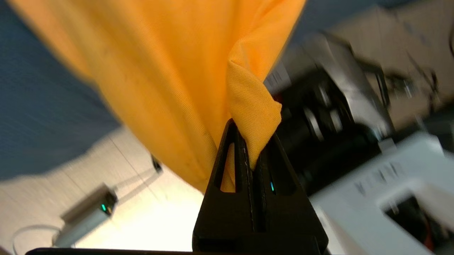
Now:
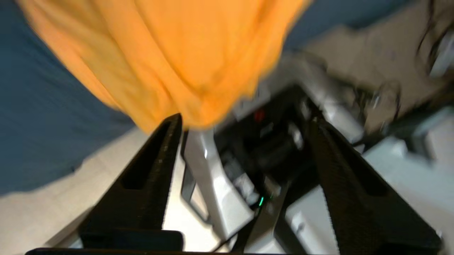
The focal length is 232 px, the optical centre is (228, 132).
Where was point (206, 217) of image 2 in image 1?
hidden
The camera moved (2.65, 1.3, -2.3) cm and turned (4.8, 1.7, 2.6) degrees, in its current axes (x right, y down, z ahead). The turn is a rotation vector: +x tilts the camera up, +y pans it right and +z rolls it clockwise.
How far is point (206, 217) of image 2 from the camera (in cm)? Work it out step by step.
Match in image 1: hidden, so can't triangulate
Depth ≈ 67.6 cm
